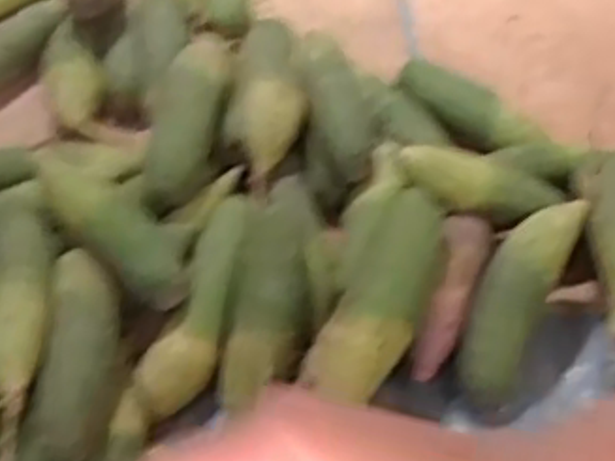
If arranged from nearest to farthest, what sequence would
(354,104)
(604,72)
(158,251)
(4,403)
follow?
(4,403) → (158,251) → (354,104) → (604,72)

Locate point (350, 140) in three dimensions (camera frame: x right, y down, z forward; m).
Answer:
(0.041, -0.083, 1.004)

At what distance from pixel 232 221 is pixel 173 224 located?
5.4 centimetres

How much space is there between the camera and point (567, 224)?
2.955 ft

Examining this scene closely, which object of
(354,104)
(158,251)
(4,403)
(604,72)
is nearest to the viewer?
(4,403)

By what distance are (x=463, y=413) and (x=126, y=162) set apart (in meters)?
0.397

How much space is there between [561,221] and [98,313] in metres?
0.392

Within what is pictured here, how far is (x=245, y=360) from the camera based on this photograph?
2.803 feet

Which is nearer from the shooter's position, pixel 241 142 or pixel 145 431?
pixel 145 431

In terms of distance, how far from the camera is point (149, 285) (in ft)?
2.914

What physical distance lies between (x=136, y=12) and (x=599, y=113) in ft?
1.665

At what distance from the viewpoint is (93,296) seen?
880 mm

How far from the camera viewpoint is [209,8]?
4.010ft

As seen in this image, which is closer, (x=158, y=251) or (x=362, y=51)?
(x=158, y=251)

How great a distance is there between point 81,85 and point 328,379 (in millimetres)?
489

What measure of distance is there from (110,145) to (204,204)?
0.415 ft

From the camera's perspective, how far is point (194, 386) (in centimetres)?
89.1

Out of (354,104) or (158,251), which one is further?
(354,104)

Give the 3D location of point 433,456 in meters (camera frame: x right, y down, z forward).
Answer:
(0.029, 0.051, 0.238)

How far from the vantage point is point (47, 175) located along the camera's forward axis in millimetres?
974

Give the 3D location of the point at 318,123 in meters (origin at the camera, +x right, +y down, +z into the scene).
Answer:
(0.011, -0.100, 1.012)

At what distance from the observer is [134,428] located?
847 millimetres

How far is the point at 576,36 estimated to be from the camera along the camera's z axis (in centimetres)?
120.9
